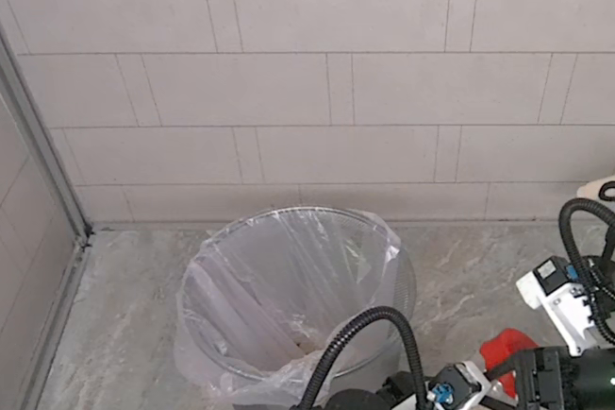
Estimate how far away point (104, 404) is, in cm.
99.2
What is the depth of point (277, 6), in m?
0.960
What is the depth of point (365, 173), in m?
1.183
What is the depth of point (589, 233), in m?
1.222
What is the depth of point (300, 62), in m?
1.025
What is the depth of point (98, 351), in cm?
105.2
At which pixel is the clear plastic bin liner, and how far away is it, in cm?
(260, 296), 88.9 cm
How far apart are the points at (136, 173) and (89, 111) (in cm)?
13.0
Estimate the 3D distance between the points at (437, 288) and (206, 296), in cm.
45.3
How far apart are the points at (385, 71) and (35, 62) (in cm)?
51.1
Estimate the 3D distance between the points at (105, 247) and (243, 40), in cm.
44.7
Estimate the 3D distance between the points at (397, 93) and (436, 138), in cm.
10.9
